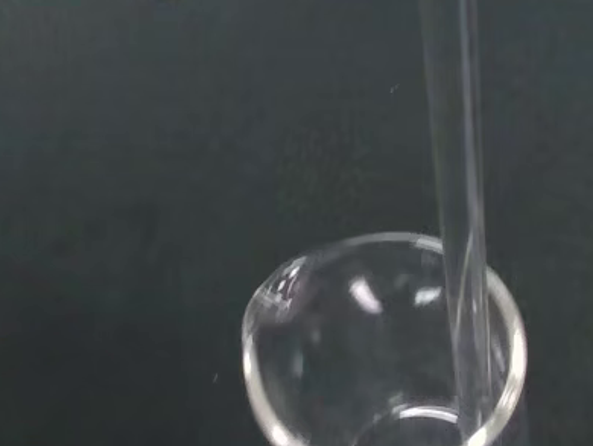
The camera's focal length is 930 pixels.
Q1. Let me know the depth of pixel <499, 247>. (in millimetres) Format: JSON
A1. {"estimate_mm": 354}

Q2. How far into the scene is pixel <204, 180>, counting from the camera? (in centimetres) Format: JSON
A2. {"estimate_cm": 40.7}

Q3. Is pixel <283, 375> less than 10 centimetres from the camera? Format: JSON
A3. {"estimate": false}

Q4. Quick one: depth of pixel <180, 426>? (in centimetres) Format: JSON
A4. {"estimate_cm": 34.1}

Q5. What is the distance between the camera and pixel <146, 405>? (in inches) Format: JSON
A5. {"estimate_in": 13.7}

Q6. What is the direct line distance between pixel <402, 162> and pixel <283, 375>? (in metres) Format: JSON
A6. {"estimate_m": 0.161}

